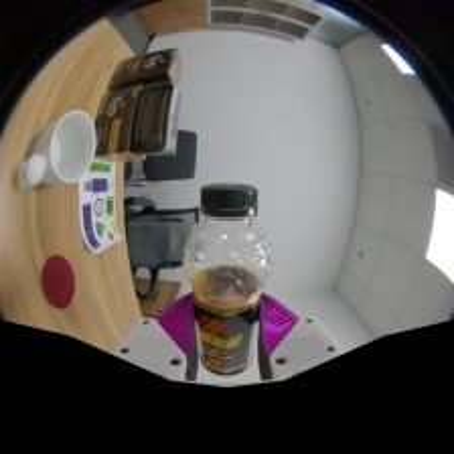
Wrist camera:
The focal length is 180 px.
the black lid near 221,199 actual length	3.1 cm
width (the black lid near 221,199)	1.7 cm
